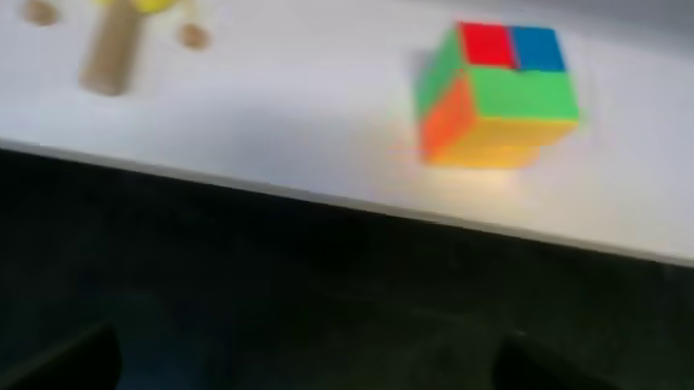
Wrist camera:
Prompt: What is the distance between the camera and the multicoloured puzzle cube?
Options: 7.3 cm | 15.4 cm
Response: 15.4 cm

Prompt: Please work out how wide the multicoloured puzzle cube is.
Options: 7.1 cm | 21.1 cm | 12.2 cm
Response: 7.1 cm

